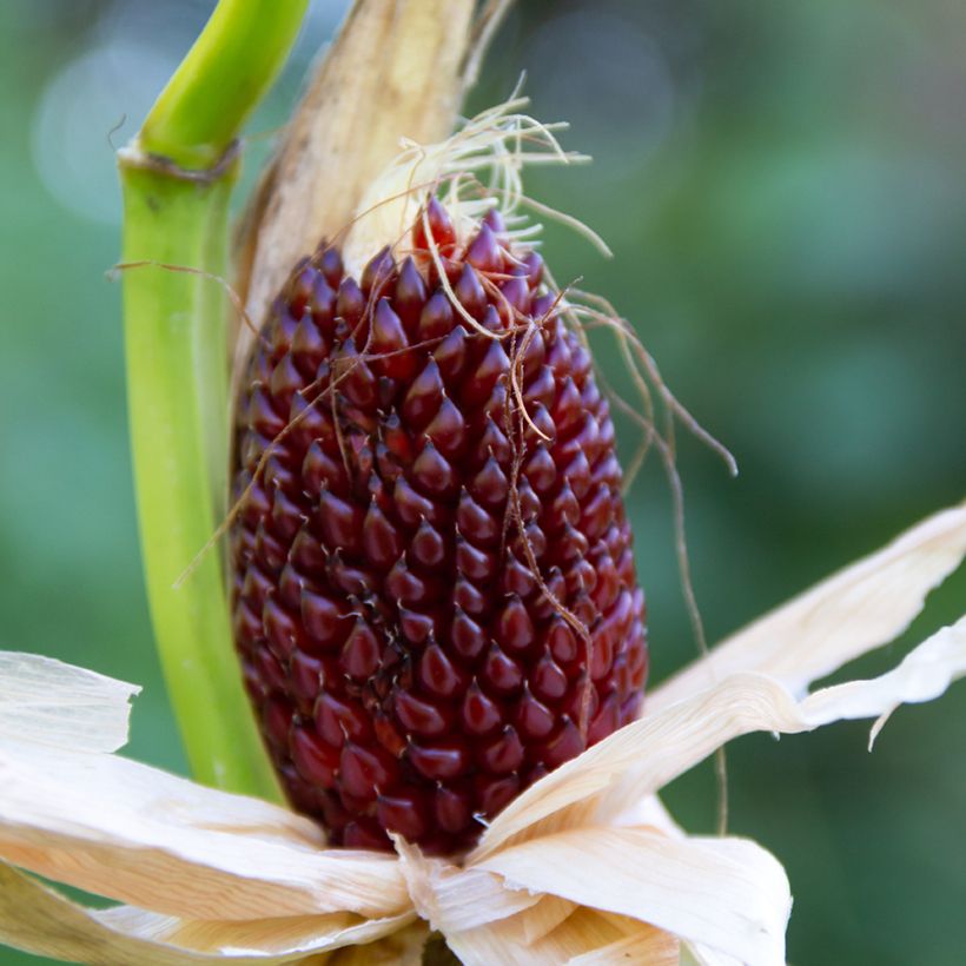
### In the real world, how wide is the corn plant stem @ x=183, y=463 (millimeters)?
8 millimeters.

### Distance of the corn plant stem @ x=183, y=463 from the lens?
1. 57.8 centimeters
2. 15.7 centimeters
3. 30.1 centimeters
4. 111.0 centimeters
2.

